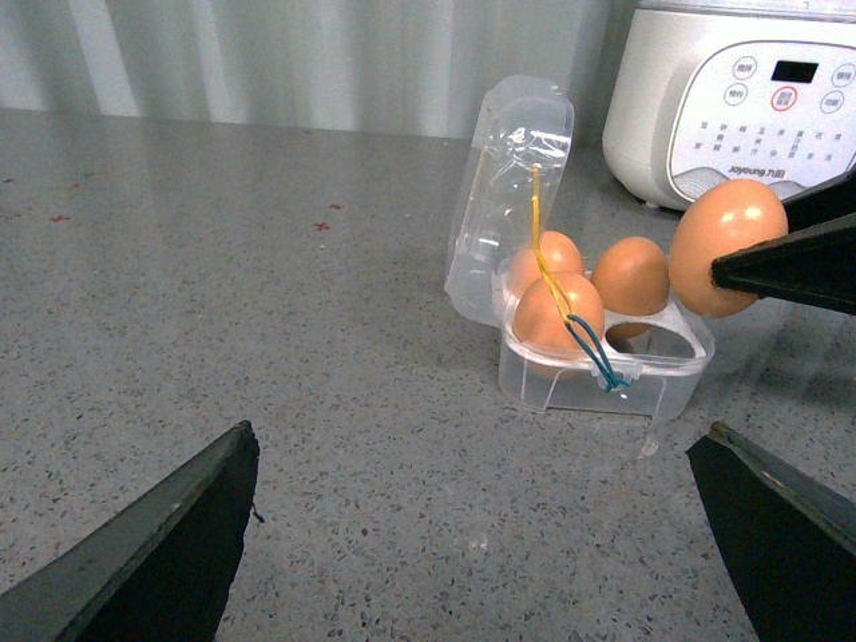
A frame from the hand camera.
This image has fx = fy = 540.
In the image, should the box at 599,381 move up or down to reach the egg at 729,248?
Up

Would the fingertips move past the egg at 729,248 with the gripper advancing 8 inches? Answer yes or no.
Yes

Horizontal position check: is the egg at 729,248 right or left of the box at 599,381 in the image?
Right

Would a 10 inches advance along the gripper axis leave the fingertips short of the level of the box at 599,381? Answer yes or no.
No

